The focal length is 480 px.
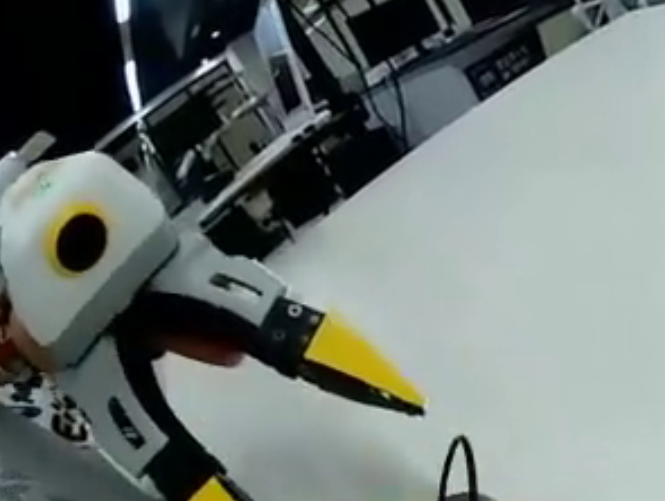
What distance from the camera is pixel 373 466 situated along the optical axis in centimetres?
22.4

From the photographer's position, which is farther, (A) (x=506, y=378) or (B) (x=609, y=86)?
(B) (x=609, y=86)

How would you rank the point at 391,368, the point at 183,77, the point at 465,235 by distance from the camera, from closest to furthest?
the point at 391,368 < the point at 465,235 < the point at 183,77

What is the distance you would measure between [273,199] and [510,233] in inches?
139.06

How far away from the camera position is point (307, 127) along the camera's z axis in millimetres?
727

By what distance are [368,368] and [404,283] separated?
20.4cm

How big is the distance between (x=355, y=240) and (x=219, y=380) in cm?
20.6

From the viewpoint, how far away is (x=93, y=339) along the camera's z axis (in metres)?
0.183

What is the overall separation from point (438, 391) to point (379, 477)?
57mm

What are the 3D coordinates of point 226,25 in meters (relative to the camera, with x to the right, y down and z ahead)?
(-1.322, -2.497, 4.928)

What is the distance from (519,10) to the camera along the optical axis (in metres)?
2.157

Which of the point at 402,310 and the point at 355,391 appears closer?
the point at 355,391

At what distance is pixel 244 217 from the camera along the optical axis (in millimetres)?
3953

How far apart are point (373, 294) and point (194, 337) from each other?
0.656 ft

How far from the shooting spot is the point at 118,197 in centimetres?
17.1

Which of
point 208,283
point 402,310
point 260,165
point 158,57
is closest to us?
point 208,283

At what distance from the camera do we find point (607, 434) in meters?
0.153

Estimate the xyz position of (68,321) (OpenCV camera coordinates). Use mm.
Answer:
(-105, 24, 165)

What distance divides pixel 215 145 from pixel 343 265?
12.455 ft

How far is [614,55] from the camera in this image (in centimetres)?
58.4

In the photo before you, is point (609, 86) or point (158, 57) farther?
point (158, 57)

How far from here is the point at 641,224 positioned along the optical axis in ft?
0.796

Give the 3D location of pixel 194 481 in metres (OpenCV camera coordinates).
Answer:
(-0.054, 0.080, 0.153)
